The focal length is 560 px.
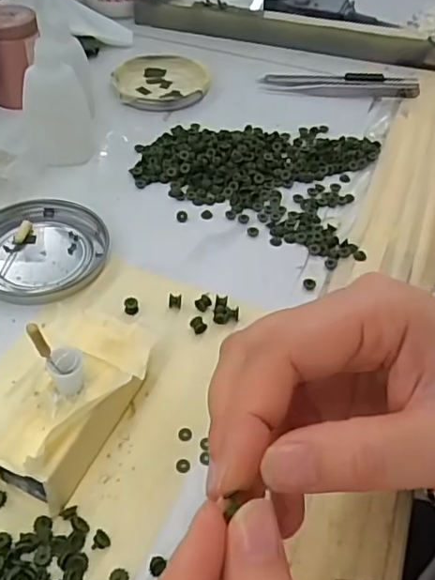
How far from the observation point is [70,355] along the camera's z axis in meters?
0.220

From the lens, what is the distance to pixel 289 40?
0.531 metres

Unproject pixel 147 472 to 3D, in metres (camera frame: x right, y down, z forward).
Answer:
(-0.030, 0.078, 0.240)

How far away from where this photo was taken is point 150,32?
1.794ft

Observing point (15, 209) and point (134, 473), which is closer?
point (134, 473)

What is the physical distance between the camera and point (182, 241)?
0.344 meters

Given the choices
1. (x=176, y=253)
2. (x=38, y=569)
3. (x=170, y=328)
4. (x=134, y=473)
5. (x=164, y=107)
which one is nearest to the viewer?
(x=38, y=569)

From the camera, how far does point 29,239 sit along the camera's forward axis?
1.091ft

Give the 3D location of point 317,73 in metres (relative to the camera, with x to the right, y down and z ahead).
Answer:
(0.087, -0.189, 0.494)

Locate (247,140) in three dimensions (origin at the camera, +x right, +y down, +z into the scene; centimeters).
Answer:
(2.1, -10.6, 39.8)

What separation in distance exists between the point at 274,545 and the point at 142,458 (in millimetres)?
104

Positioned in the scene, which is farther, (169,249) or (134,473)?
(169,249)

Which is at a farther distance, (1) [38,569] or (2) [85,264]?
(2) [85,264]

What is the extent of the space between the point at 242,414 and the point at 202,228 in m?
0.202

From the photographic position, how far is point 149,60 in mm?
492

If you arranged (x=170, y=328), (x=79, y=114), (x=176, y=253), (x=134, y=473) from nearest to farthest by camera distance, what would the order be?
(x=134, y=473), (x=170, y=328), (x=176, y=253), (x=79, y=114)

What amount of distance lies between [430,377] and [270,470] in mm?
59

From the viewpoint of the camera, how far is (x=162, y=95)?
458 mm

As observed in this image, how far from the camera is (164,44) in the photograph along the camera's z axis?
519 millimetres

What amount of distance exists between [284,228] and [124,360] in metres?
0.156

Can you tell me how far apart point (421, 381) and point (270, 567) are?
7.2 centimetres

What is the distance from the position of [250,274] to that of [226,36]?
32.9 cm

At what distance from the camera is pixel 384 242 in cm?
33.7
